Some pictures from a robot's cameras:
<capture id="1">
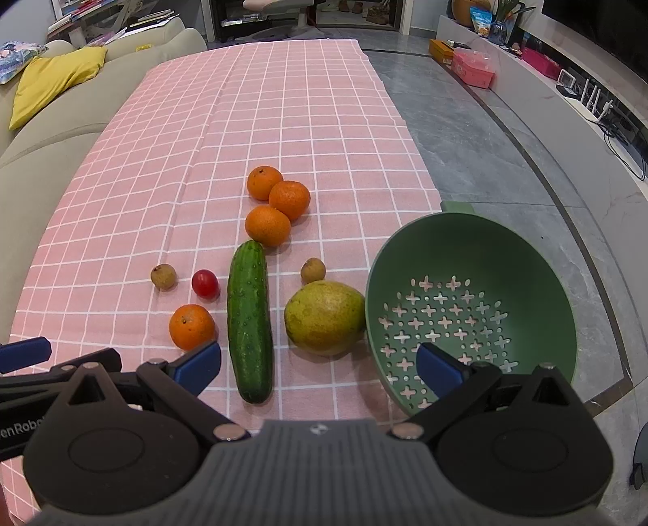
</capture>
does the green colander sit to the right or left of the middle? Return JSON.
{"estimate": "right"}
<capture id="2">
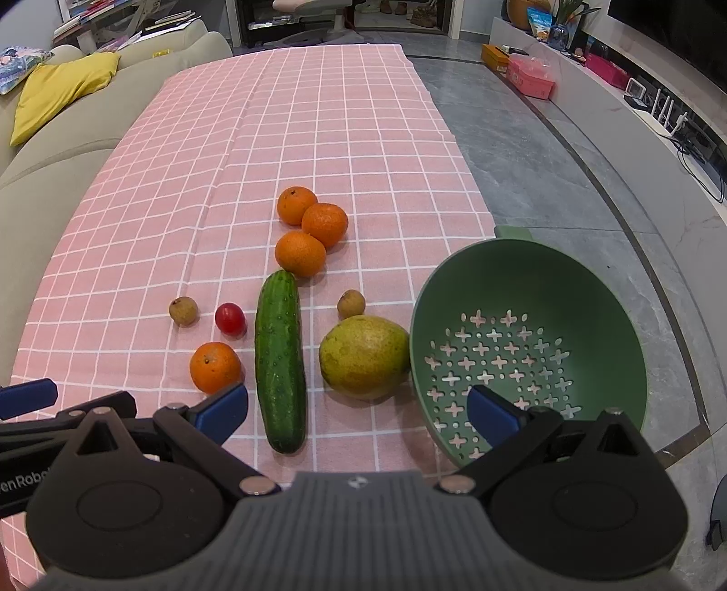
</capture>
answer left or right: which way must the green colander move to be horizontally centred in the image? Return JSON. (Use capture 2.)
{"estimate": "left"}
